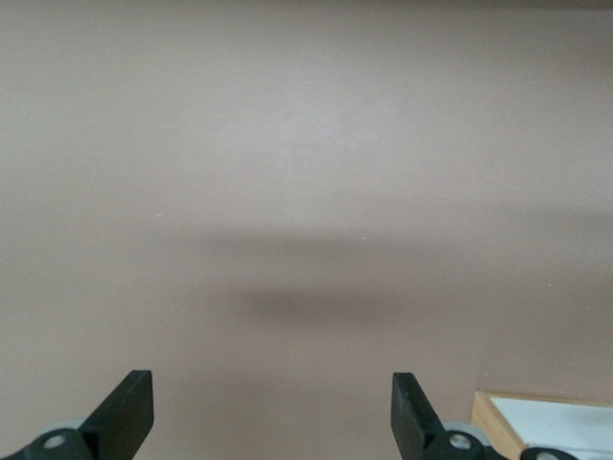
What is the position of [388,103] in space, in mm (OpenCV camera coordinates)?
(104, -160, 513)

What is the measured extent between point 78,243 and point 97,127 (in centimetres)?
15.7

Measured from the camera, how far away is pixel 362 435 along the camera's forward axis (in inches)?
22.89

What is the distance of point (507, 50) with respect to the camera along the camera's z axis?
50.3 centimetres

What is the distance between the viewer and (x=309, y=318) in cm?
55.6

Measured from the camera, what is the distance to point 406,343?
0.561m

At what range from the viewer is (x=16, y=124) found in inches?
20.44

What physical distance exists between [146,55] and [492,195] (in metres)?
0.479

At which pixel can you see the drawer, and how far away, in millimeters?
(564, 422), 511 millimeters

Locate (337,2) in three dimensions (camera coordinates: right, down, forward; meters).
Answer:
(0.038, -0.279, 0.495)

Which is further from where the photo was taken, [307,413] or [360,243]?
[307,413]

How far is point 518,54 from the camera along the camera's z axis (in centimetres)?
50.4

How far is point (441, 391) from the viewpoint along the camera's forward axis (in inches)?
22.50

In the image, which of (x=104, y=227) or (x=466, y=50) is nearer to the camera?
(x=466, y=50)

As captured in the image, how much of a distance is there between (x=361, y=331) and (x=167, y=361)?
27.5 cm

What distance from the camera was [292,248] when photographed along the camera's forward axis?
54.2 cm

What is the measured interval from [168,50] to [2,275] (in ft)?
1.252
